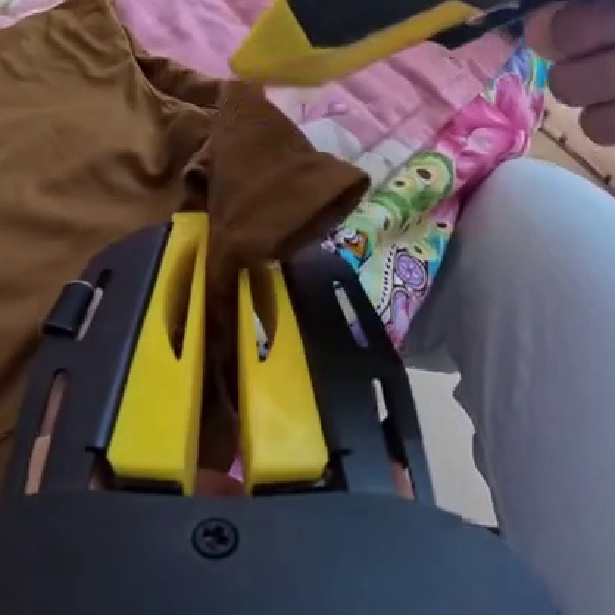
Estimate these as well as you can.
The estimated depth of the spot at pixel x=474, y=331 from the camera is 31.8cm.
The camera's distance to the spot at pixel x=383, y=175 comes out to 29.8cm.
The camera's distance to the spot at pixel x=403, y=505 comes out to 6.0cm.
